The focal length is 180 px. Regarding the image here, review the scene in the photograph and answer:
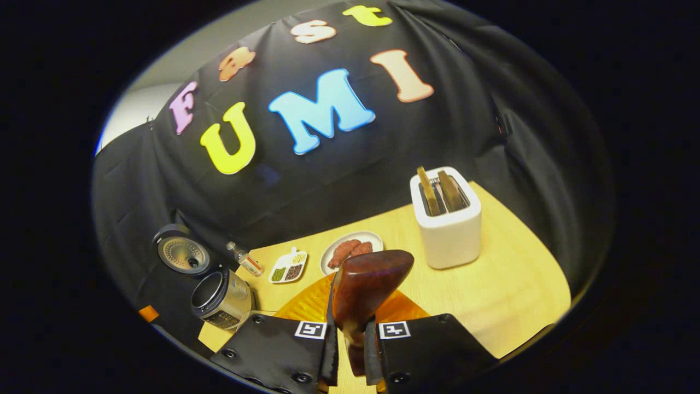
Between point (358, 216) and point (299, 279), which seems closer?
point (299, 279)

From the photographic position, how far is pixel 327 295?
103mm

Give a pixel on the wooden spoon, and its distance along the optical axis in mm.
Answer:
(364, 290), 63 mm

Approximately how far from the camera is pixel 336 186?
673 millimetres

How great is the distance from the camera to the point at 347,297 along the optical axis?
66 millimetres

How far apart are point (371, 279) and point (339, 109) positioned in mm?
646

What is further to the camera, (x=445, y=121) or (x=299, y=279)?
(x=445, y=121)

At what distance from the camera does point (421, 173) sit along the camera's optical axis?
31.4 centimetres

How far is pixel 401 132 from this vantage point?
1.896ft

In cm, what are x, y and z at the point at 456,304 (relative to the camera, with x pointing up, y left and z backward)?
(-21.3, -19.2, -22.0)

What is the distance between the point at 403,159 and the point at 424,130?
0.505 ft

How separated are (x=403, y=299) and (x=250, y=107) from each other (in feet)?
2.682

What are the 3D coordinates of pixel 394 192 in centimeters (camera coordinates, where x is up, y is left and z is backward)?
(3.5, -16.7, -66.9)

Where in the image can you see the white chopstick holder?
(449,226)

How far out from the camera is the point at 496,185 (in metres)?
0.545

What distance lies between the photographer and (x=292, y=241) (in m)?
0.749

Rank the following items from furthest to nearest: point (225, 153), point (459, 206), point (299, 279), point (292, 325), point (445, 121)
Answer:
point (225, 153)
point (445, 121)
point (299, 279)
point (459, 206)
point (292, 325)

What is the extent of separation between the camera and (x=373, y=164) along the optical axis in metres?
0.632

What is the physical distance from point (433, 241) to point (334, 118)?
55.2 cm
